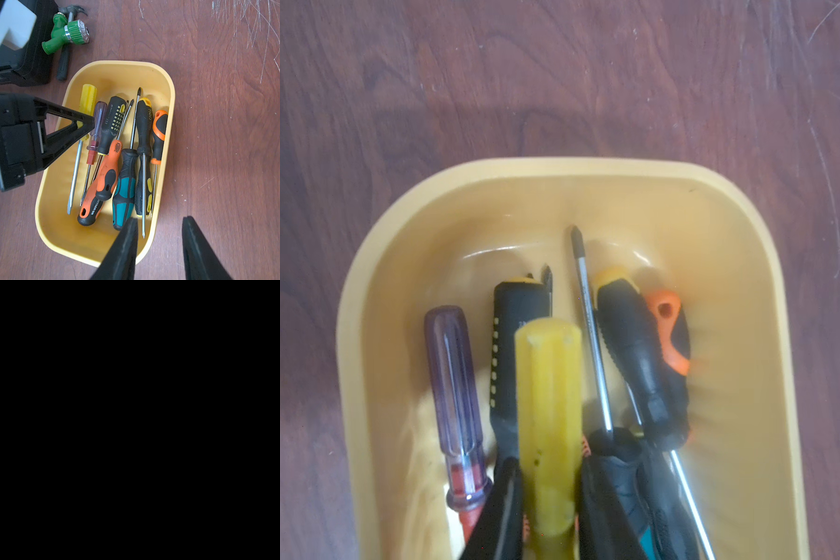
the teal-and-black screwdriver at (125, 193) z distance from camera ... 0.23 m.
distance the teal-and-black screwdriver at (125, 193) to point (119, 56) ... 0.24 m.
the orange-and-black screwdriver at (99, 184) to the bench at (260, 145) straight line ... 0.24 m.
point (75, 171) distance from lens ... 0.26 m.
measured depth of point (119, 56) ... 0.31 m.
